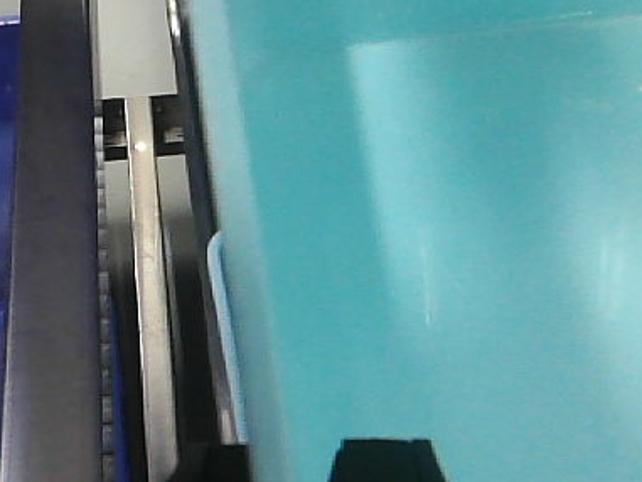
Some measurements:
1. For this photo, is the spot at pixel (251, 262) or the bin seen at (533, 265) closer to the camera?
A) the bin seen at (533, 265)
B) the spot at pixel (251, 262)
B
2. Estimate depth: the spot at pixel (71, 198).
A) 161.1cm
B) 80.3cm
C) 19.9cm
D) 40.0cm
D
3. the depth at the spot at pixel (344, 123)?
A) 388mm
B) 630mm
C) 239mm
C
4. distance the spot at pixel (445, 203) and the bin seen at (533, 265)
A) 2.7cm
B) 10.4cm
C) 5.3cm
A
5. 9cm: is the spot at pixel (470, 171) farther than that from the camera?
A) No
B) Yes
B
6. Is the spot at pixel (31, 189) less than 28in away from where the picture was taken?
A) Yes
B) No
A
